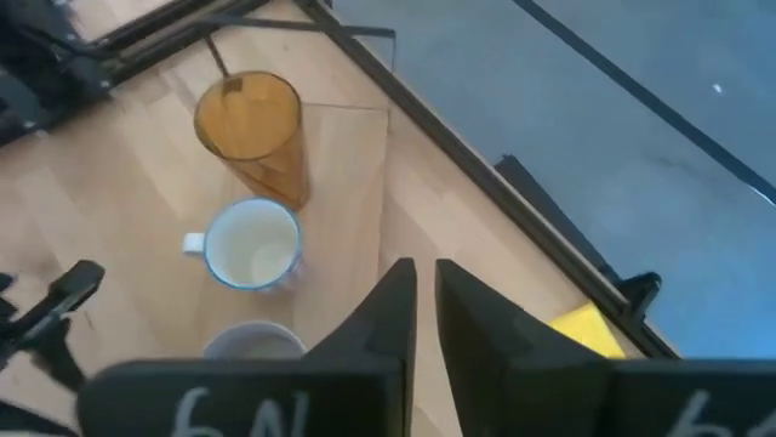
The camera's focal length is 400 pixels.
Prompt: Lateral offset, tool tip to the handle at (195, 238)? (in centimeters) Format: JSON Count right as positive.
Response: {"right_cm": -18.3}

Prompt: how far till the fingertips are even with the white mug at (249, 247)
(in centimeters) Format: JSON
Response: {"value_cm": 22.7}

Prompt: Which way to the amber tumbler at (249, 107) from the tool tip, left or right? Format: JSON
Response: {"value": "left"}

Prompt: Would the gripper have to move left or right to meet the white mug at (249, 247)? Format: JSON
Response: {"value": "left"}

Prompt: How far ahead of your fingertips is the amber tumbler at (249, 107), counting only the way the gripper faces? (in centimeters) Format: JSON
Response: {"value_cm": 28.0}

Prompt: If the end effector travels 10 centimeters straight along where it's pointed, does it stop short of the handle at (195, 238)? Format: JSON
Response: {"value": true}

